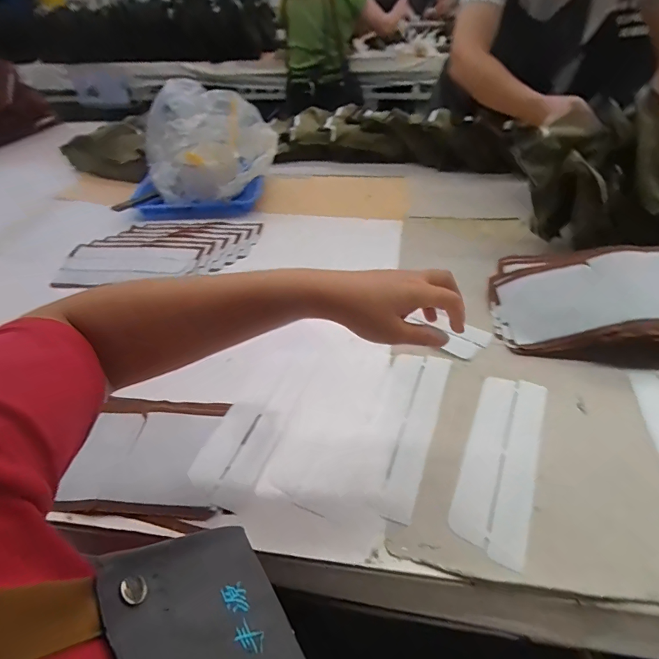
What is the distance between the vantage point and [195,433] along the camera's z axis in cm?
46.0

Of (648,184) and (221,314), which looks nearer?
(221,314)

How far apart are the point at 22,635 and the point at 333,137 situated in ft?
3.573

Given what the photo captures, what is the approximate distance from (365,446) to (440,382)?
13.6cm

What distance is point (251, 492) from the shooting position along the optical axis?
41.2 cm

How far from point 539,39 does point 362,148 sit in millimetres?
464

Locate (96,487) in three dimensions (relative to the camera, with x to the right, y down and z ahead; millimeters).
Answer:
(-232, 157, 404)

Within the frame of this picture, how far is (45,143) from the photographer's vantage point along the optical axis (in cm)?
115.8

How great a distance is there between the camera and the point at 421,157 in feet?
3.361

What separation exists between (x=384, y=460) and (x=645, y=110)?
2.040 feet

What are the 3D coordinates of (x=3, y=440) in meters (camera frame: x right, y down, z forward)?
(-0.150, 0.051, 0.187)

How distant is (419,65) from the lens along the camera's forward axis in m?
2.059

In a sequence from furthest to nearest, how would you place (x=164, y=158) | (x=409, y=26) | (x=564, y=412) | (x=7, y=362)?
(x=409, y=26) → (x=164, y=158) → (x=564, y=412) → (x=7, y=362)

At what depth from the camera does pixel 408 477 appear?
16.49 inches

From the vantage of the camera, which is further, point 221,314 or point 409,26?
point 409,26

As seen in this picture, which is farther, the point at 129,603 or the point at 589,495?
the point at 589,495

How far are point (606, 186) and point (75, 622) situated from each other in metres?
0.775

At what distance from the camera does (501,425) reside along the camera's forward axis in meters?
0.465

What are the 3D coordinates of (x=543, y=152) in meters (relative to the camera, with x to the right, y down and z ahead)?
(0.324, -0.268, 0.614)

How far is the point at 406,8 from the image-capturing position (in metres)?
2.029

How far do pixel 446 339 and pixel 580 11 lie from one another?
0.996m

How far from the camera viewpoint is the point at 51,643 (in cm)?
16.4

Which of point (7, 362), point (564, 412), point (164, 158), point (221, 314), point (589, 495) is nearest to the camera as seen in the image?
point (7, 362)
